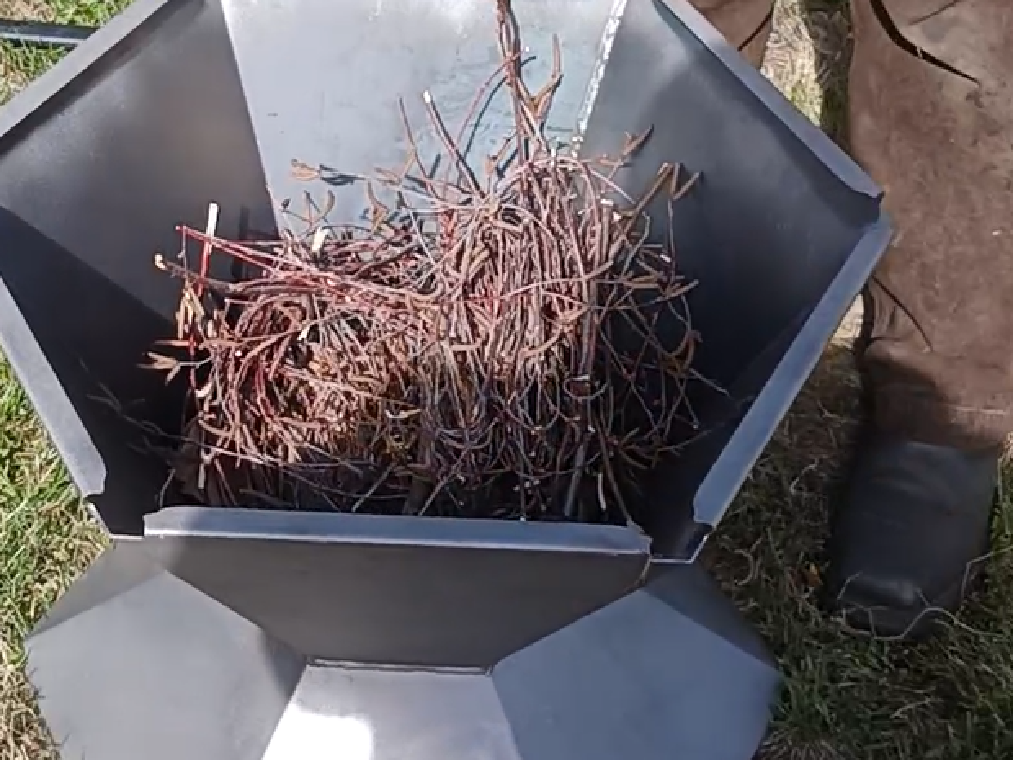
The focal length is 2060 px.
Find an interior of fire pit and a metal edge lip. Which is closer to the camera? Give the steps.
Interior of fire pit: at (335, 108), depth ≈ 142.5 cm
Metal edge lip: at (394, 532), depth ≈ 111.9 cm
Compare the depths: 111.9 < 142.5
Closer: metal edge lip
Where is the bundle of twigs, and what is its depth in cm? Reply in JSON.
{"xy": [445, 339], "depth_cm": 139.5}
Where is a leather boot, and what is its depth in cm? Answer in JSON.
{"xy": [909, 535], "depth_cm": 157.5}
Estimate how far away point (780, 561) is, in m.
1.62
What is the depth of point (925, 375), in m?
1.56
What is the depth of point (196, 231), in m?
1.41
